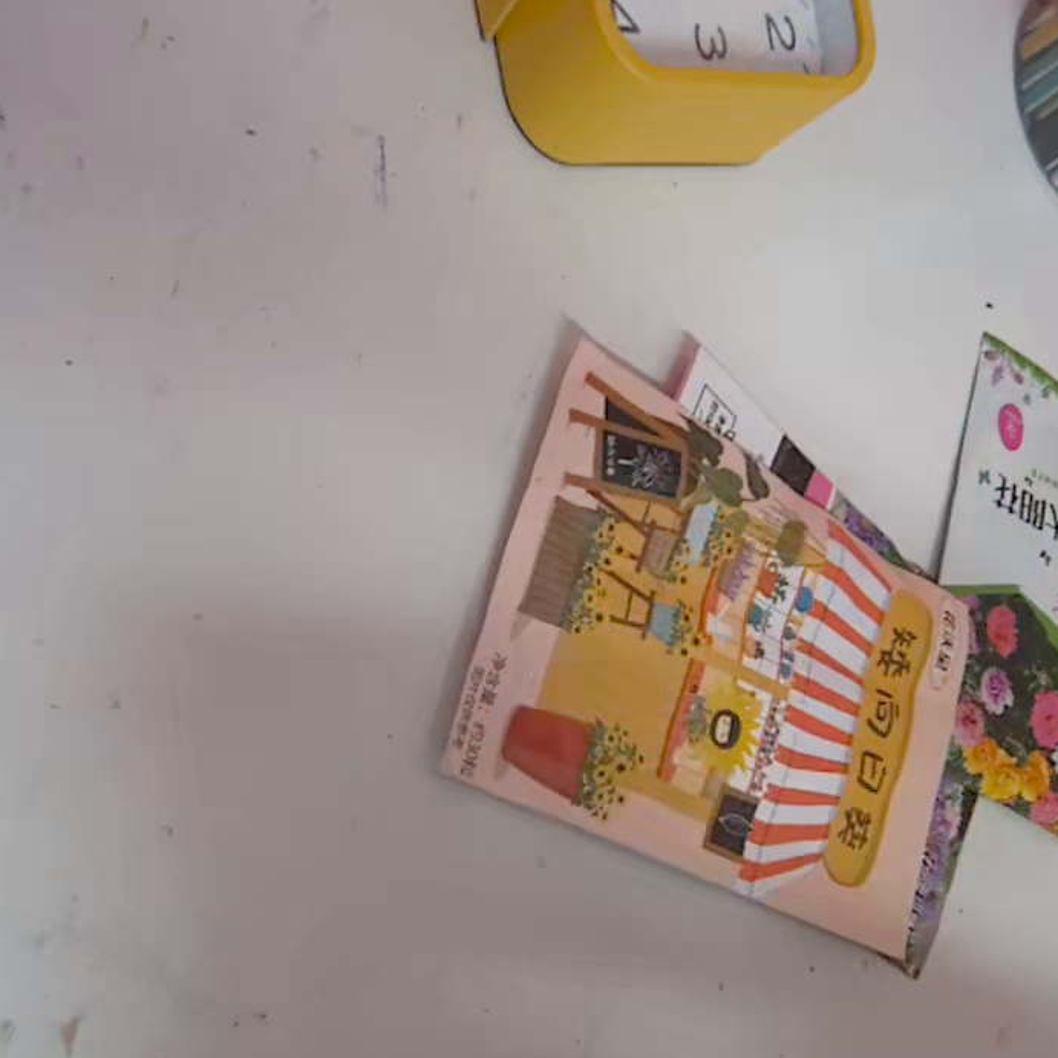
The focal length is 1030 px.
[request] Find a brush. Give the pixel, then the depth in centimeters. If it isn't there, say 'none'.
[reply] none
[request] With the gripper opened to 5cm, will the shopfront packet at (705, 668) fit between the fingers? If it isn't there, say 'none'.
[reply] nope
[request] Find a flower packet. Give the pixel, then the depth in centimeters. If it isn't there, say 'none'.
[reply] (1038, 570), 37.6cm
